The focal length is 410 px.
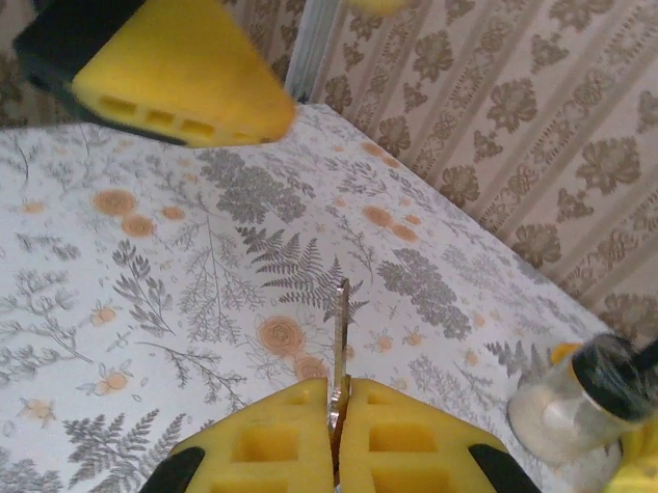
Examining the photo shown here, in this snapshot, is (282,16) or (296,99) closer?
(282,16)

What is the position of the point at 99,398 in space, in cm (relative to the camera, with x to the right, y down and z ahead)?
(-15.5, 10.2, 27.1)

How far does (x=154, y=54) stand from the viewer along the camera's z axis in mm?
115

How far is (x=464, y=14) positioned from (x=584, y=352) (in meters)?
0.468

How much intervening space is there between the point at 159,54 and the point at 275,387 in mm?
261

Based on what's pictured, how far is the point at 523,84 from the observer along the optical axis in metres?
0.524

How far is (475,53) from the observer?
21.86 inches

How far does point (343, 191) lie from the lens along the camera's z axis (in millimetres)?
551

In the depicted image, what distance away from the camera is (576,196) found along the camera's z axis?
0.519m

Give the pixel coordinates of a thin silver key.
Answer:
(340, 329)

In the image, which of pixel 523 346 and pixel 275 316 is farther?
pixel 523 346

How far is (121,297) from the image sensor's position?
33.0 centimetres

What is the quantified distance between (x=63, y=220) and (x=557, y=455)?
0.475 metres

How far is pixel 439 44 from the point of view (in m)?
0.586

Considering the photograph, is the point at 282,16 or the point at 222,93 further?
the point at 282,16

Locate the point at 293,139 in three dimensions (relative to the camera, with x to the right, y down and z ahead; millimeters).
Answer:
(-53, -161, 611)

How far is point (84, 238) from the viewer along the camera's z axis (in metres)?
0.361

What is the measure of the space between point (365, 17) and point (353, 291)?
1.581ft
